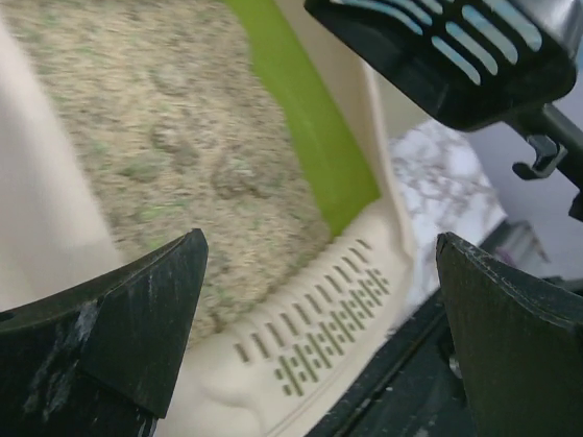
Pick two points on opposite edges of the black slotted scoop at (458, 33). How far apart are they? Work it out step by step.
True span ≈ 10.5 cm
Edges: (334, 33), (581, 33)
Apparent span = 581 − 334 = 247 px
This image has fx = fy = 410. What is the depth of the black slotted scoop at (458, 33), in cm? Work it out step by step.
Depth = focal length × true span / apparent span = 410 × 10.5 / 247 = 17.4 cm
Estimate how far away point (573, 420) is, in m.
0.068
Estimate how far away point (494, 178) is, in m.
0.783
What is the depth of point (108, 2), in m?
0.314
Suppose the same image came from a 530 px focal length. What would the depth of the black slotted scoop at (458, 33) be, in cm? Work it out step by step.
Depth = focal length × true span / apparent span = 530 × 10.5 / 247 = 22.5 cm
